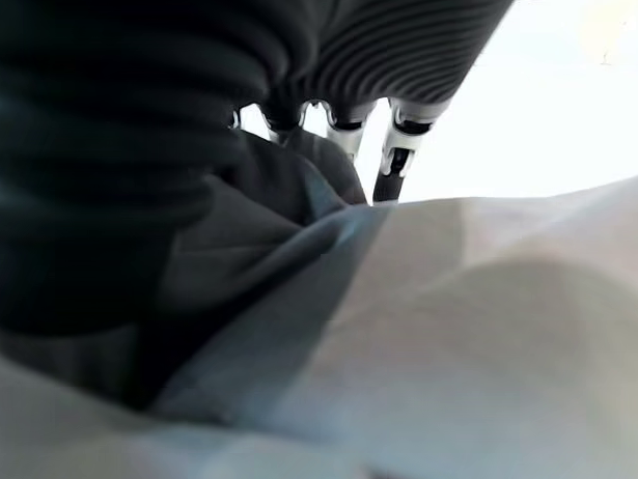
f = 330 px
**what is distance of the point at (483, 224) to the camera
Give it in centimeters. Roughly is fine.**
It's 9 cm away.

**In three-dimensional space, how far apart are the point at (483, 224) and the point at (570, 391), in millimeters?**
approx 40 mm

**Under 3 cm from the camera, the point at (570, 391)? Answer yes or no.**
no

